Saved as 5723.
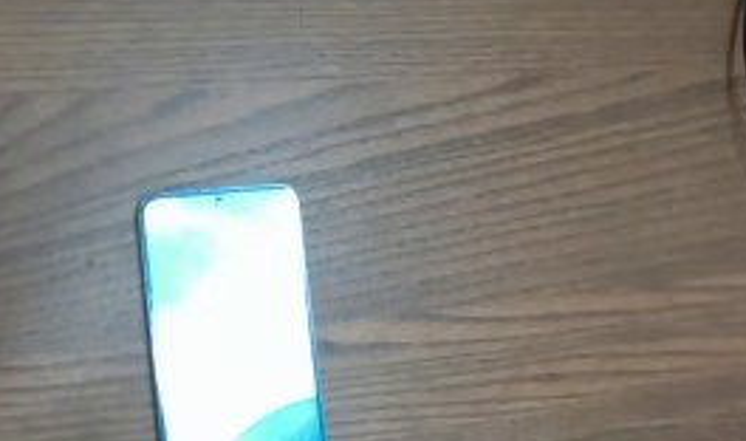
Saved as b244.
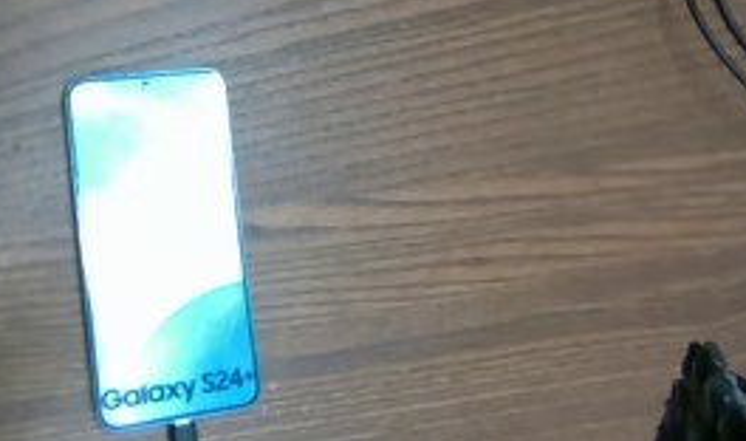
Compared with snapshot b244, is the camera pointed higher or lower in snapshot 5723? Higher
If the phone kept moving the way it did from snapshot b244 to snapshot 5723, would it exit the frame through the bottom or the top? The bottom
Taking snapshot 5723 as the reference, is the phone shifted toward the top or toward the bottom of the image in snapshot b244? Toward the top
